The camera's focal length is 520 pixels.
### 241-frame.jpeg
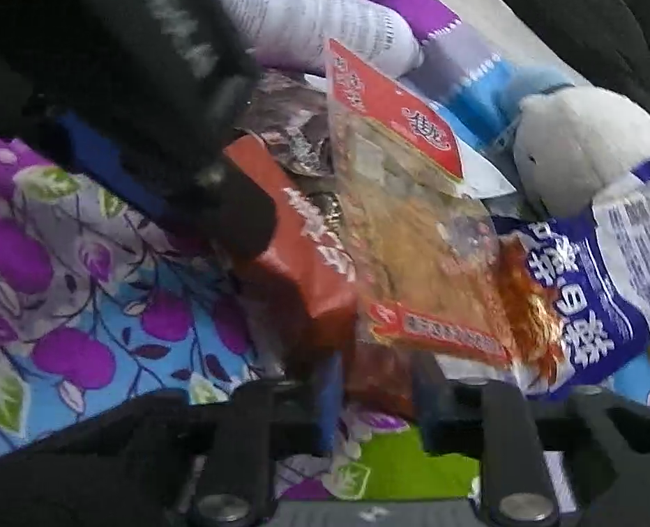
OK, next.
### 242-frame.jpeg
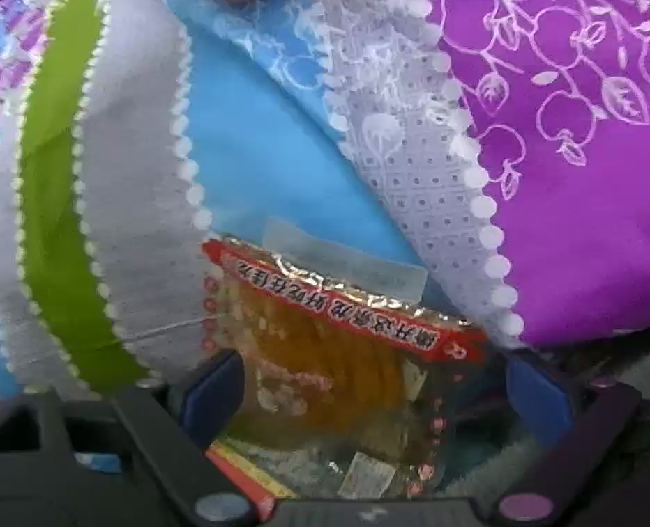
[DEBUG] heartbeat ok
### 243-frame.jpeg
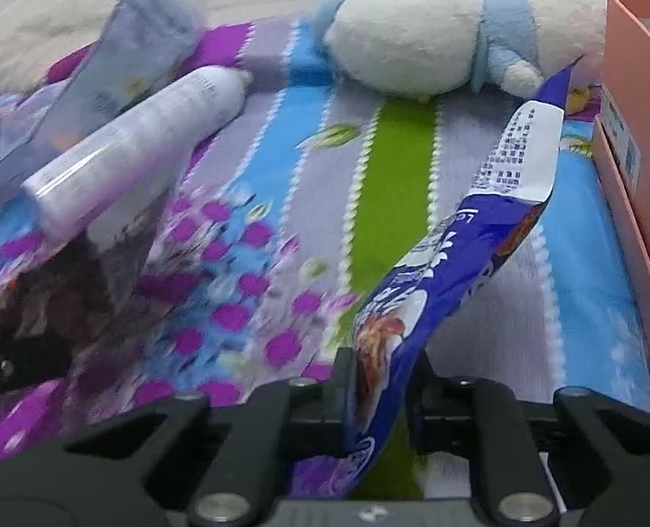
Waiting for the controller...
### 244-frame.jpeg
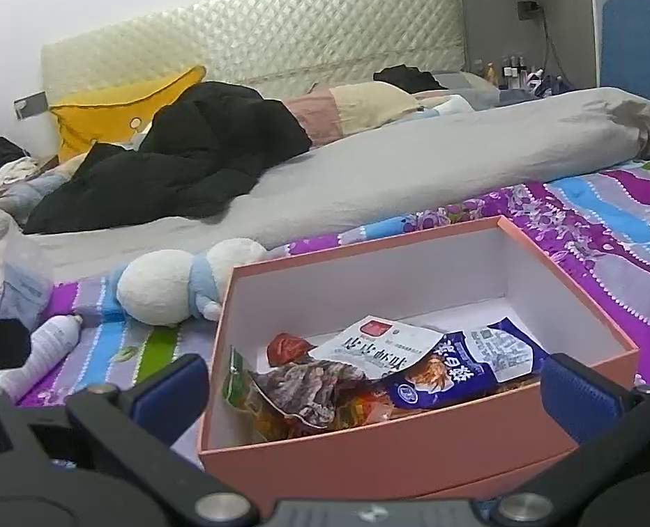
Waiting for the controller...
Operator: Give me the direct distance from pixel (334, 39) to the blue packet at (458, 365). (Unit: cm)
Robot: 182.1
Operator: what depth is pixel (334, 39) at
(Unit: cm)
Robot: 200.1
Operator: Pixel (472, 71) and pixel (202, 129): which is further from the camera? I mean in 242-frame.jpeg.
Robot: pixel (202, 129)
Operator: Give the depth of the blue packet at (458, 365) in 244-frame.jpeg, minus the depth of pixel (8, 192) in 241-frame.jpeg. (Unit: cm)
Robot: 35.3
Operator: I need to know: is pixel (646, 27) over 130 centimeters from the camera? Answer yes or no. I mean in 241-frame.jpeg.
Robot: No
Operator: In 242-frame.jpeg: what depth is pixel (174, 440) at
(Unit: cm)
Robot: 7.4
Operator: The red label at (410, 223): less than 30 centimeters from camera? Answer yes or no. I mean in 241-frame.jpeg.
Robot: Yes
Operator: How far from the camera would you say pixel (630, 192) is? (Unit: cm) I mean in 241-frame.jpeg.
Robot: 24.9
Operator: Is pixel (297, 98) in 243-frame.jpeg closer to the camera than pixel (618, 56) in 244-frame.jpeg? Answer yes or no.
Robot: Yes
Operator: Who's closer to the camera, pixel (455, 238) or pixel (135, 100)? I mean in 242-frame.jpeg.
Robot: pixel (455, 238)
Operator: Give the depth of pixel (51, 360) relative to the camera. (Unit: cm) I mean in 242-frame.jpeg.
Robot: 22.7
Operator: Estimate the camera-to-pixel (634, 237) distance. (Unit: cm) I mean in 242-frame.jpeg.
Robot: 12.0
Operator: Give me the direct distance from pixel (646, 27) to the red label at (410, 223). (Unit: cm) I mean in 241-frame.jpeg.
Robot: 69.1
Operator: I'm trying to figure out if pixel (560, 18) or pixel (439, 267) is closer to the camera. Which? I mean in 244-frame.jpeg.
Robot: pixel (439, 267)
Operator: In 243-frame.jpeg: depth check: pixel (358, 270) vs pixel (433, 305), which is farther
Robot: pixel (358, 270)
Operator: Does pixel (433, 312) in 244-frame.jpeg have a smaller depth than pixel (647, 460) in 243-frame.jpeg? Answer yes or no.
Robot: No
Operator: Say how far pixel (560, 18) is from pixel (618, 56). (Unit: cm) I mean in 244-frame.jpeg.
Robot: 39.9
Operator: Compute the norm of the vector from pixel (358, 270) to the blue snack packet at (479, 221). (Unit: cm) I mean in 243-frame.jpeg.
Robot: 16.4
